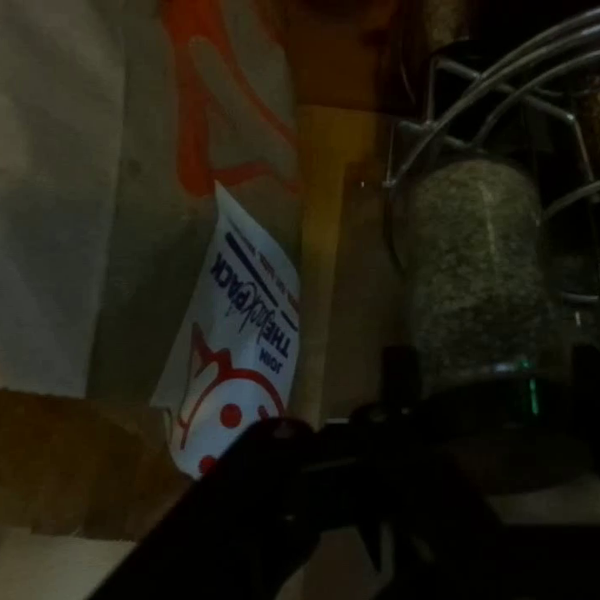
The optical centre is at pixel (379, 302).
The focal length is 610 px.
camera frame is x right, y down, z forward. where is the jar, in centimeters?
(2.6, -1.2, 16.2)

